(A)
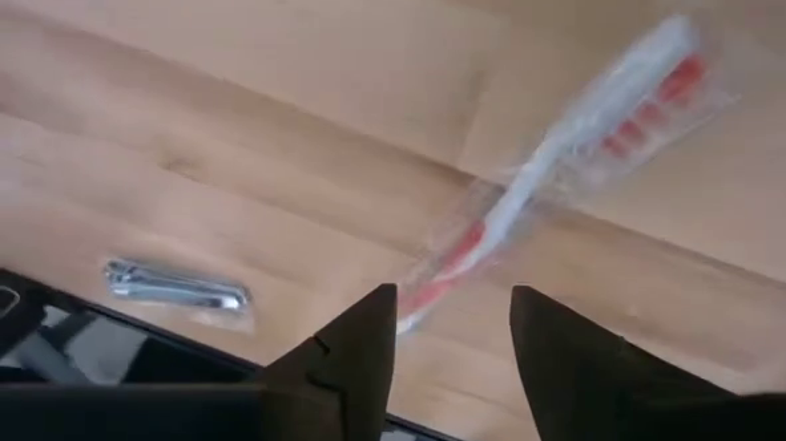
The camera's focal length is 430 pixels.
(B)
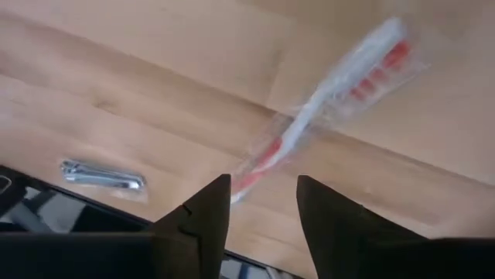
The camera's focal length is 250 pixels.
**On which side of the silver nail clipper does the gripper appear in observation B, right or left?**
right

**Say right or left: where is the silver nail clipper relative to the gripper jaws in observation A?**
left

